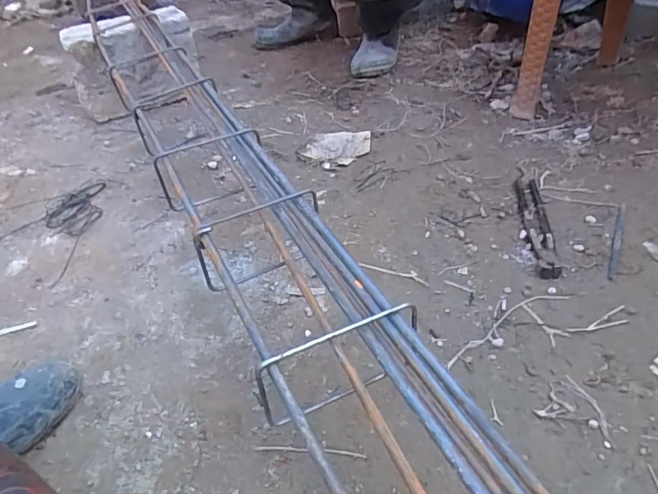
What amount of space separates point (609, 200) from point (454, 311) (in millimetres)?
394

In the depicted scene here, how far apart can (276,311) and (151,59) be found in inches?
31.67

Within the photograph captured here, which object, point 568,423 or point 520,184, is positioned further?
point 520,184

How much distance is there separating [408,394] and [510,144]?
2.668 feet

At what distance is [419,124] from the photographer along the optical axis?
1.14 metres

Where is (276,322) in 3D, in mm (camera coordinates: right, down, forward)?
(-75, 107, 700)

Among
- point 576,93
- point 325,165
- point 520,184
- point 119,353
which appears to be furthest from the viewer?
point 576,93

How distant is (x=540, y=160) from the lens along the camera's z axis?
0.97 metres

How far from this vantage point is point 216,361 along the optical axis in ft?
2.14

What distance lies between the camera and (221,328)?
691 millimetres

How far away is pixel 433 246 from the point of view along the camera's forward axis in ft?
2.69

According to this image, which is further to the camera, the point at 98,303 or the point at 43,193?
the point at 43,193

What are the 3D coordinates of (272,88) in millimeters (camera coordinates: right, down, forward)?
(-155, -435, 1364)

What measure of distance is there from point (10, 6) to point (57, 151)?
5.482ft

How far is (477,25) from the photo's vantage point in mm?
1568

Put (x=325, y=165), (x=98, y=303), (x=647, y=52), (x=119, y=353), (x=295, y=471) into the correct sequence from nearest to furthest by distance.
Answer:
(x=295, y=471) < (x=119, y=353) < (x=98, y=303) < (x=325, y=165) < (x=647, y=52)

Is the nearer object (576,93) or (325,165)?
(325,165)

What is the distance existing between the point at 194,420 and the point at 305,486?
0.516 feet

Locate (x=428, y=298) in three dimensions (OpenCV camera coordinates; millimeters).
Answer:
(144, 75, 727)

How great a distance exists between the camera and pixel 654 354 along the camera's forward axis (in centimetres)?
62.0

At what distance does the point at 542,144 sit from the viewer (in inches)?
40.39

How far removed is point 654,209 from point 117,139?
111.5cm

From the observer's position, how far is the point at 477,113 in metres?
1.17
